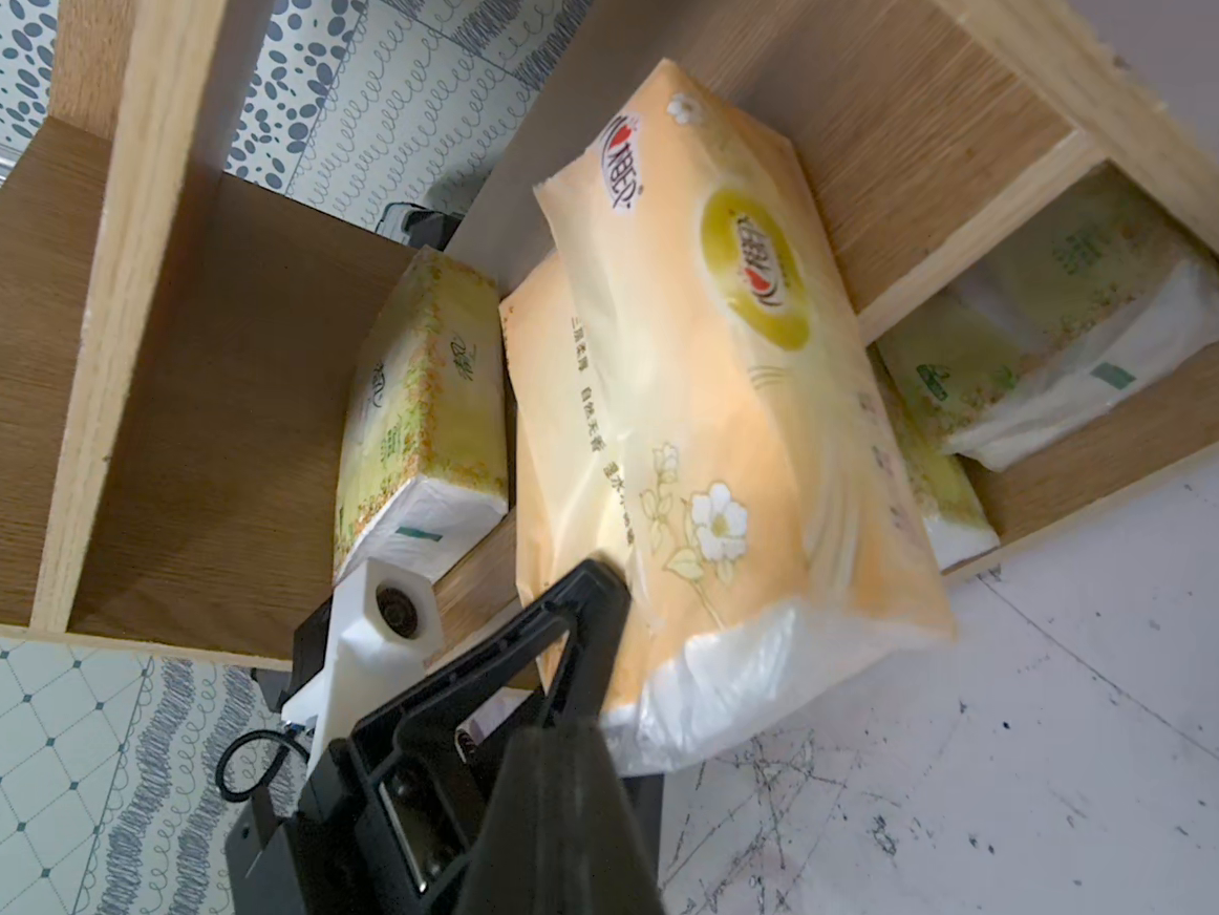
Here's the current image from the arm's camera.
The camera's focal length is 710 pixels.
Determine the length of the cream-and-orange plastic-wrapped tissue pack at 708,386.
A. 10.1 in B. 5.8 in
B
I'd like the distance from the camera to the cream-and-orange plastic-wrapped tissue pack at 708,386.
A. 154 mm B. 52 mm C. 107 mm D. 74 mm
A
